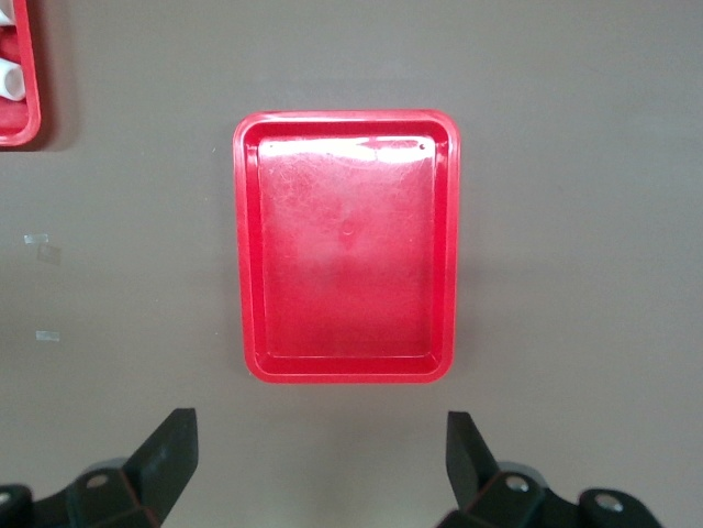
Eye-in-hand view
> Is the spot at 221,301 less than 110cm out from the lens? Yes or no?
yes
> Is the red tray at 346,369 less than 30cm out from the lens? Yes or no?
no
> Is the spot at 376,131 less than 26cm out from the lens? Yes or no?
no
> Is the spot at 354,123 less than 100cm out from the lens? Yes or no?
yes
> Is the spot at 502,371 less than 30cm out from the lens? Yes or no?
no
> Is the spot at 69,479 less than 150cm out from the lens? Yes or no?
yes
